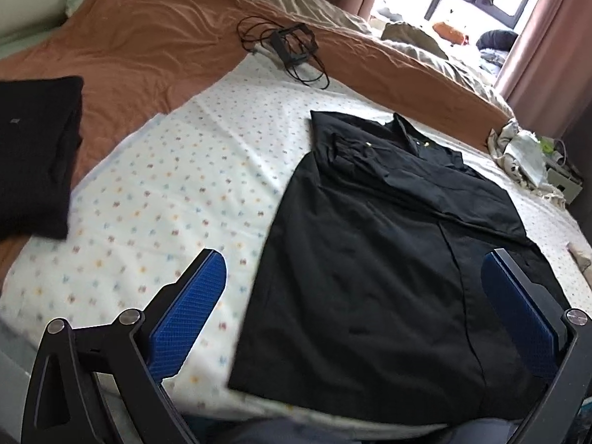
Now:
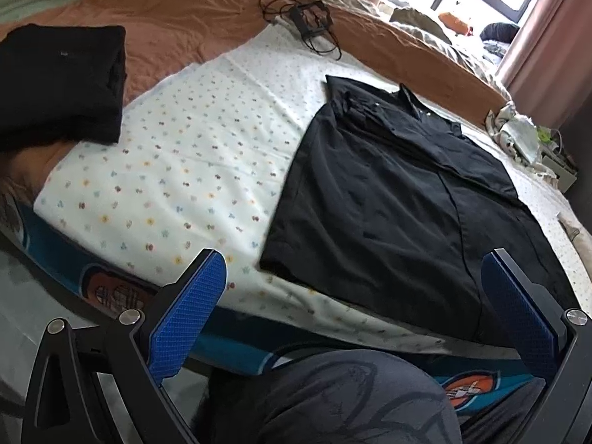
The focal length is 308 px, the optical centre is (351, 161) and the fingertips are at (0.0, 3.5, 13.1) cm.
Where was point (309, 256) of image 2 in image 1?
[285, 371]
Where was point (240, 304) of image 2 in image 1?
[215, 415]
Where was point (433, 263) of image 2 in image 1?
[432, 353]
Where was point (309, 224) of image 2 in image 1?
[283, 334]
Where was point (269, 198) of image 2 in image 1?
[238, 296]
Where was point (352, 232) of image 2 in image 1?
[335, 333]
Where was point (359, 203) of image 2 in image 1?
[345, 288]
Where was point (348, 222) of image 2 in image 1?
[331, 320]
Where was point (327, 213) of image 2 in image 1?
[306, 312]
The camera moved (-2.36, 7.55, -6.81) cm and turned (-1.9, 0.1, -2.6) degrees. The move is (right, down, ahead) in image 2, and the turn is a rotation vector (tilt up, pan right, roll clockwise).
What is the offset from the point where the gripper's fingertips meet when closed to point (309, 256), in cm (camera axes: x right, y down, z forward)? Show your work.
Match in image 1: (285, 371)
Lens distortion: too large to triangulate
Estimated depth ≈ 28.5 cm
Right of the camera ≈ -4.1 cm
Down from the camera ≈ 9.2 cm
Offset = (right, down, depth) − fingertips = (-4.1, 9.2, 28.5) − (0.0, 3.5, 13.1) = (-4.1, 5.7, 15.4) cm
Is that point where the fingertips would close? no
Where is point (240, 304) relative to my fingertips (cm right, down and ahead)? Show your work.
Match in image 1: (215, 415)
Lens distortion: too large to triangulate
Estimated depth ≈ 23.7 cm
Right of the camera ≈ -9.8 cm
Down from the camera ≈ 12.6 cm
Offset = (right, down, depth) − fingertips = (-9.8, 12.6, 23.7) − (0.0, 3.5, 13.1) = (-9.8, 9.1, 10.6) cm
Is that point where the fingertips would close? no
